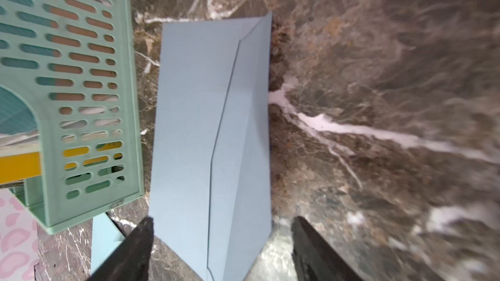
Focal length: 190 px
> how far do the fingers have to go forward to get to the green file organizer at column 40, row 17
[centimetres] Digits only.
12.1
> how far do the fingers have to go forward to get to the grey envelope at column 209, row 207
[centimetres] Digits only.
6.0
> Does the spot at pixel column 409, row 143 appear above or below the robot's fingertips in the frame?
above
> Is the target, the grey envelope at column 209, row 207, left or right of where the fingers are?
left
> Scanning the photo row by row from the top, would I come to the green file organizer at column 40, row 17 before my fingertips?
yes
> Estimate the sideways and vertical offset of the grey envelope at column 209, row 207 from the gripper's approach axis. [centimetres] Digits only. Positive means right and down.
(-1.2, 5.7)
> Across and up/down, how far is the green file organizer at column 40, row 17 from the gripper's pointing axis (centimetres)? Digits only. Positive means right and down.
(-15.8, -8.6)
